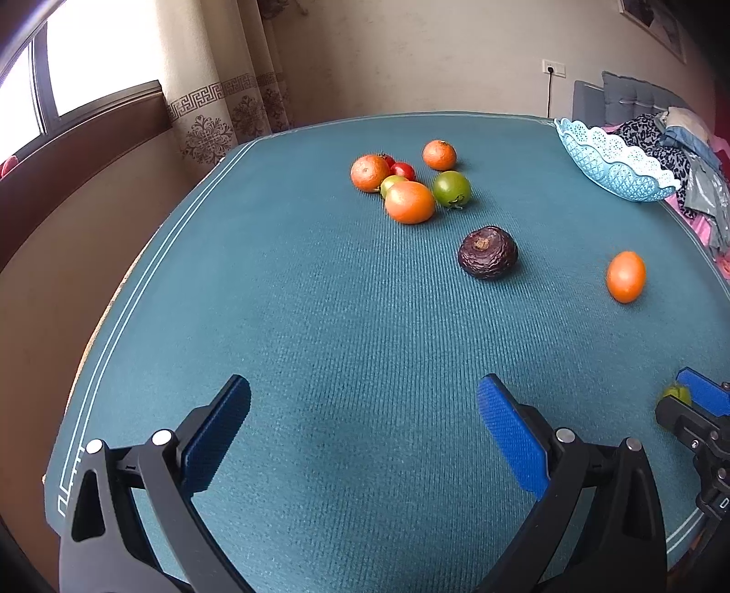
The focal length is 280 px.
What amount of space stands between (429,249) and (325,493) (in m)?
0.177

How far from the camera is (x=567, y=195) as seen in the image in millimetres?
242

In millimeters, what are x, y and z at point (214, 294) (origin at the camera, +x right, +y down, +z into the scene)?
(-119, -4, 205)

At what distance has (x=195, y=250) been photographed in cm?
25.1

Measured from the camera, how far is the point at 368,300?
0.599 ft

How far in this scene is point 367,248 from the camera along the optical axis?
216 mm

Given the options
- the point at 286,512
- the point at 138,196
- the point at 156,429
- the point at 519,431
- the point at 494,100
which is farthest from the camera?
the point at 494,100

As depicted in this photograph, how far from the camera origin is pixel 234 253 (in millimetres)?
236

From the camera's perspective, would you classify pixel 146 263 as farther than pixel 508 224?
Yes

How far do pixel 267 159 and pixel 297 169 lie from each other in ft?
0.297

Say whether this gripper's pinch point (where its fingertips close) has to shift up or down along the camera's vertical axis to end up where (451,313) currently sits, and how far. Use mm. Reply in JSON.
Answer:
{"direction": "up", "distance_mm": 27}

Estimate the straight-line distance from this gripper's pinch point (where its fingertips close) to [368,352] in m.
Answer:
0.029

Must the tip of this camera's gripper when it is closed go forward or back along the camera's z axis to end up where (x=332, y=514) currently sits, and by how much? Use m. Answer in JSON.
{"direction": "back", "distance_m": 0.029}

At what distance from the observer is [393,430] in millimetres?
127

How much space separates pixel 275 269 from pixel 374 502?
0.176 m

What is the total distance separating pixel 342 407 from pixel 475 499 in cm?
8.2

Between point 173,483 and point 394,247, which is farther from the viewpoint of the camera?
point 394,247

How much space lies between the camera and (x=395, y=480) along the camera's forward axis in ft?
0.360

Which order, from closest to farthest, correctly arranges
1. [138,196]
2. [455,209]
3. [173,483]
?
[173,483], [455,209], [138,196]

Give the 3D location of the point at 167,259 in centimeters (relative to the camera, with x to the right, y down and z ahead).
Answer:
(-21.1, -4.4, 25.1)

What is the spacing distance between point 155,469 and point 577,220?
0.339 m

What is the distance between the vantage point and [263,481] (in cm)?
11.4

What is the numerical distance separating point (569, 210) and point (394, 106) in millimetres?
1396

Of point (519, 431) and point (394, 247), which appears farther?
point (394, 247)

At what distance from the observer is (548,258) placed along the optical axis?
0.187m

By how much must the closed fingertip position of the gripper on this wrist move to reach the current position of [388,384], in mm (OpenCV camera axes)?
(15, 10, 13)

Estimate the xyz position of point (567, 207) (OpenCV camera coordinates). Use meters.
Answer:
(0.219, -0.098, 0.228)
